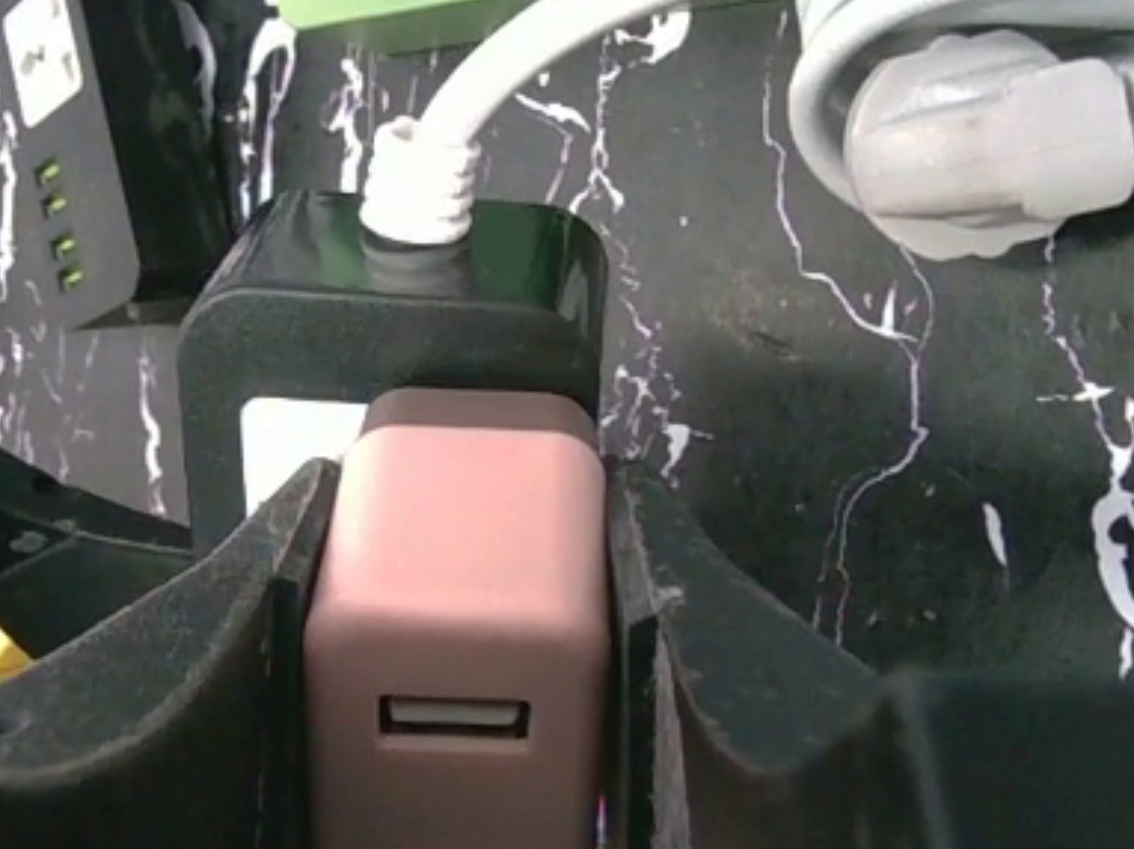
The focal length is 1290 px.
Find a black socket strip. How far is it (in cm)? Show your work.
Pixel: (387, 307)
Edges: (180, 391), (600, 245)
Span in the image = sqrt((600 - 180)^2 + (391 - 245)^2) = 445 px
Actual span ≈ 5.4 cm
Distance from the camera = focal length * actual span / span in the image = 1290 * 5.4 / 445 = 15.7 cm
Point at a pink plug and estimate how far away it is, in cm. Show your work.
Pixel: (455, 707)
Edges: (307, 712), (601, 712)
Span in the image = 601 - 307 = 294 px
Actual span ≈ 2.5 cm
Distance from the camera = focal length * actual span / span in the image = 1290 * 2.5 / 294 = 11.0 cm
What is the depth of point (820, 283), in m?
0.239
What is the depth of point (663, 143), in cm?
26.4
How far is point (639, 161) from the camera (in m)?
0.268
